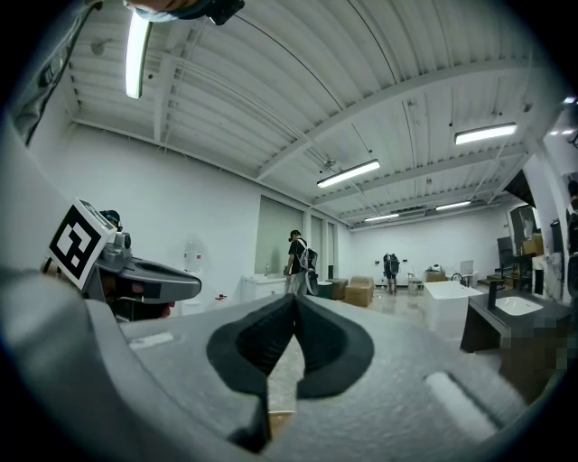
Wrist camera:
* **the spot at <308, 226> observed depth:** 3.97 metres
* **the spot at <323, 199> observed depth:** 3.73 metres
* **the spot at <165, 226> observed depth:** 1.61 metres
